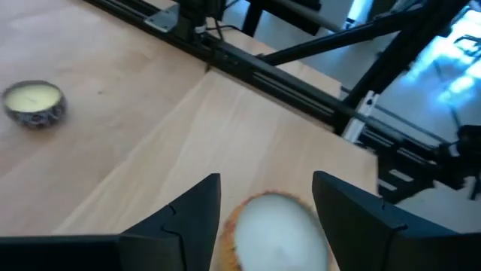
Question: Measure the sideways offset of the white tealight located at [32, 98] from the jaws.
A: left by 278 millimeters B: right by 278 millimeters
Answer: A

Question: Please estimate how far the white tealight located at [32, 98] lies ahead of the gripper tips along its pointing axis.
A: 208 millimeters B: 392 millimeters
Answer: A

